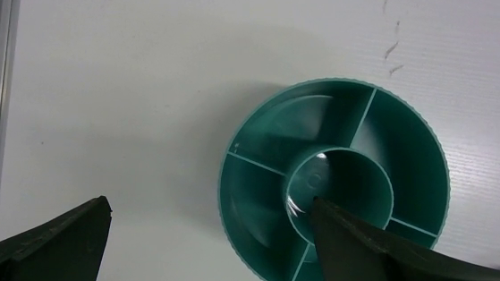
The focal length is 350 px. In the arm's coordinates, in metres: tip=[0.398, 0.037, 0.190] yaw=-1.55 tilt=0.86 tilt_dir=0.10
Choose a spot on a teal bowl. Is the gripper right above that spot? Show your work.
Teal bowl: pixel (386, 148)
Where the gripper would land: (227, 186)
Offset right in the image ≈ 0.127 m
Offset up in the image ≈ 0.026 m
Image right, in the arm's axes = (cos(yaw), sin(yaw)) = (cos(-1.55), sin(-1.55)) = (0.021, -1.000)
Image up, in the arm's axes = (-sin(yaw), cos(yaw)) = (1.000, 0.021)
Move = offset right * image right + offset up * image up = 0.127 * (0.021, -1.000) + 0.026 * (1.000, 0.021) = (0.029, -0.126) m
Target = tip + move = (0.398, 0.037) + (0.029, -0.126) = (0.427, -0.089) m
Distance to move = sqrt(0.029^2 + (-0.126)^2) = 0.129 m
Lined up (within 0.02 m)? 0.129 >= 0.02, so no
